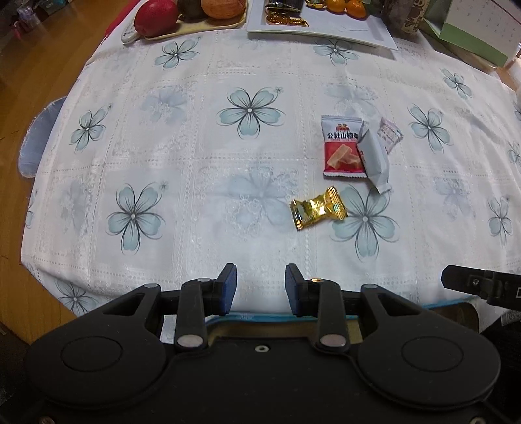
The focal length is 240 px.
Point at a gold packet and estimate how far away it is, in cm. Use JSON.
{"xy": [306, 212], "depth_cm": 23.1}
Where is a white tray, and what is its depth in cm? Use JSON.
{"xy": [370, 31], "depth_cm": 32.1}
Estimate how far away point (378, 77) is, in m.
0.293
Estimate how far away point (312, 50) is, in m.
0.303
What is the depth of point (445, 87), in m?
0.294
